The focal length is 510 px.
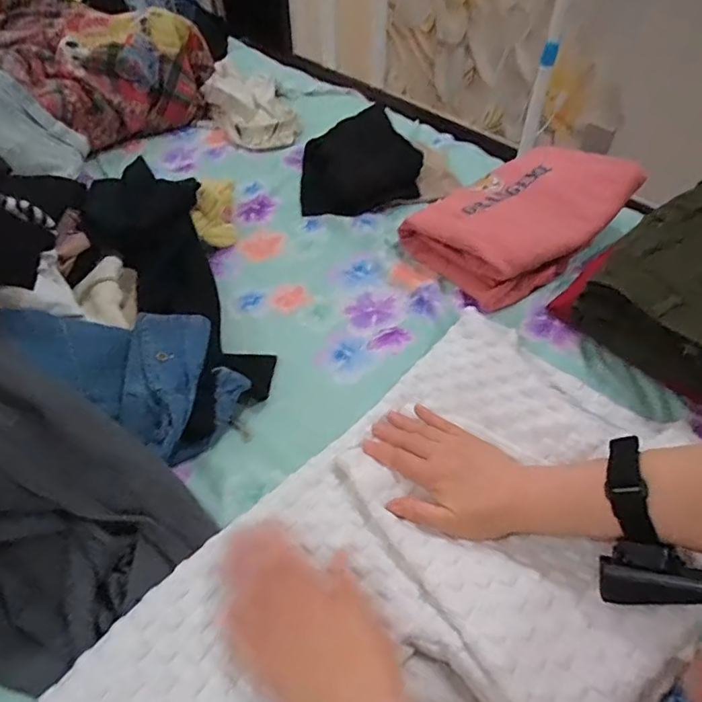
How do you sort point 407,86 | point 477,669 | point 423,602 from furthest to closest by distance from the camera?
point 407,86, point 423,602, point 477,669

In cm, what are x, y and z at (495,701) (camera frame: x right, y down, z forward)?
(10.3, 25.0, 36.3)

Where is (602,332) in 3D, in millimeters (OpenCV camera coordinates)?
(300, -22, 610)

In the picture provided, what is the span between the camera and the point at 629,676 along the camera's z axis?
0.36 metres

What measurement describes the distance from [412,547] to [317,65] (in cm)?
249.7

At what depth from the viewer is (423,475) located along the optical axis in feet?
1.56

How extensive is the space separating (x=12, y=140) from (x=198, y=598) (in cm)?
67.6

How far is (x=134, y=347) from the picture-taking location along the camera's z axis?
542mm

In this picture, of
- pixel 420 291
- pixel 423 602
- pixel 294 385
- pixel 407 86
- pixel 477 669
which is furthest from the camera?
pixel 407 86

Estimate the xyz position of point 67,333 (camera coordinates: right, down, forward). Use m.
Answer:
(-0.280, -0.018, 0.504)

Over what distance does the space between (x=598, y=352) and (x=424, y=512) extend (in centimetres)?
32.0

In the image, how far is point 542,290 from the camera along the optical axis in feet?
2.23

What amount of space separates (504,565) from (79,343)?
0.45 meters

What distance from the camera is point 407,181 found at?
32.66 inches

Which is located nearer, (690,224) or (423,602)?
(423,602)

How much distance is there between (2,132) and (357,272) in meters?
0.54

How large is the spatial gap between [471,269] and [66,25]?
0.98 m

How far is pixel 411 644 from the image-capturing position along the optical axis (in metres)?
0.40

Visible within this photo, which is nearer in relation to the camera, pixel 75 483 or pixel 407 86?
pixel 75 483

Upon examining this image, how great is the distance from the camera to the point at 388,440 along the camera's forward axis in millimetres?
524

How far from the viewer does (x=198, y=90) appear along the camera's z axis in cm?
108.1

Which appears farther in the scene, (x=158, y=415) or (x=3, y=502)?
(x=158, y=415)

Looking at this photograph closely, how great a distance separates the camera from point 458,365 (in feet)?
1.85
